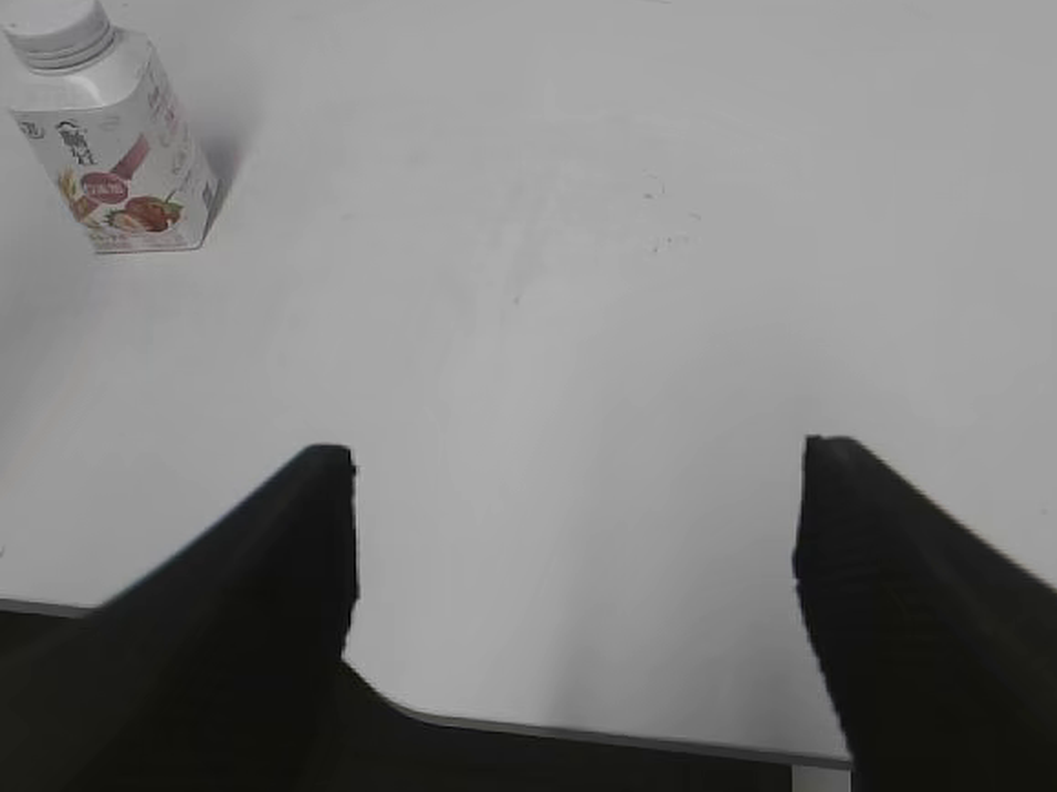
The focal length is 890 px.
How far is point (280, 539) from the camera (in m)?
0.094
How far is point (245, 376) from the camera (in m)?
0.393
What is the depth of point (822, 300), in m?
0.409
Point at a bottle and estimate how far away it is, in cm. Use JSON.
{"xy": [115, 134], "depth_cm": 37.8}
